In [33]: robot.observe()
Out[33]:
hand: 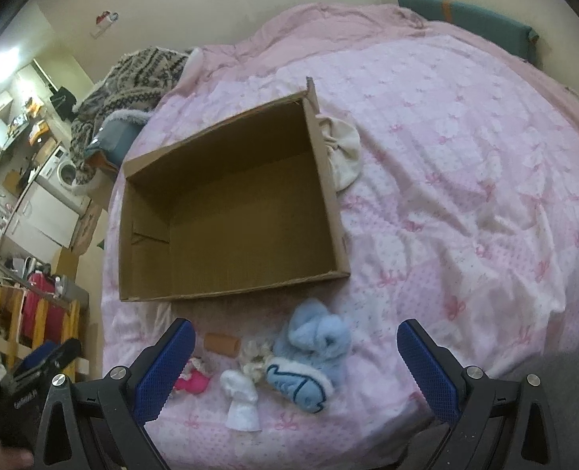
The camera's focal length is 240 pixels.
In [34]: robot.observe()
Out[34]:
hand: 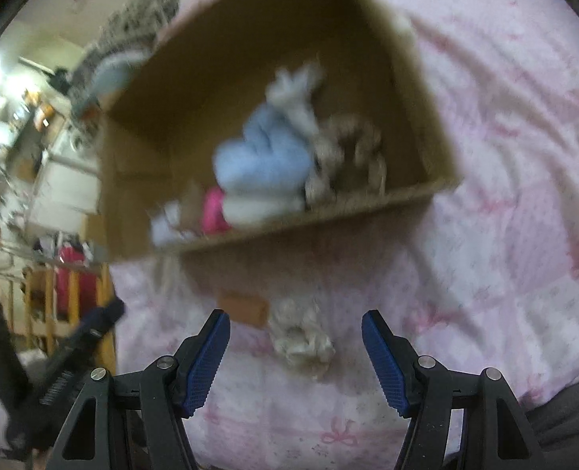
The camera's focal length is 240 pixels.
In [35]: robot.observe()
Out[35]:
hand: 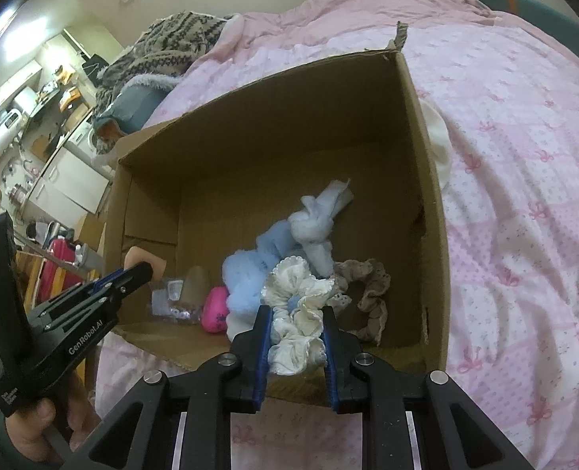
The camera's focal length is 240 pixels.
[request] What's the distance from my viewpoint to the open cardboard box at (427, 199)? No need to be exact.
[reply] 10 cm from the camera.
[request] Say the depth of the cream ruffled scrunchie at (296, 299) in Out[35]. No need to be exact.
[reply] About 13 cm from the camera.
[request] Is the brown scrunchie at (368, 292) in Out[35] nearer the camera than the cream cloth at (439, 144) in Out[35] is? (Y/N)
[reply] Y.
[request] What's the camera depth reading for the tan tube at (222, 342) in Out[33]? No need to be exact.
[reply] That's 27 cm.
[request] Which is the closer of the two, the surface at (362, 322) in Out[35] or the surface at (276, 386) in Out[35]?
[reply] The surface at (276, 386) in Out[35] is nearer the lens.
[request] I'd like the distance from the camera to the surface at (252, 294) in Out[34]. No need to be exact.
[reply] 20 cm or so.
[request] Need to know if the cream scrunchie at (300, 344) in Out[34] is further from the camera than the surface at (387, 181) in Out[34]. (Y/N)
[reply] N.
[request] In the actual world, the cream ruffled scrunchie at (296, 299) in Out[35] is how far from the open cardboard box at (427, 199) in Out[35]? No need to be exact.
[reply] That's roughly 8 cm.
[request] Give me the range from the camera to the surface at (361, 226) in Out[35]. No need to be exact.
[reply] 20 cm.
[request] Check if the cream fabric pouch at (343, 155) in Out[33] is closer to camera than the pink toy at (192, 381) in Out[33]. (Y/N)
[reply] N.
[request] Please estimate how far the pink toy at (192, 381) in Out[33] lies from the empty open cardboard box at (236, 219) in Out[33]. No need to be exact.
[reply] Close to 22 cm.
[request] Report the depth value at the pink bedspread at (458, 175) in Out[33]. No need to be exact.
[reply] 27 cm, roughly.
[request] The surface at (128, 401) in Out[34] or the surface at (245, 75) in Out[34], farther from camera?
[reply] The surface at (245, 75) in Out[34] is the farther one.
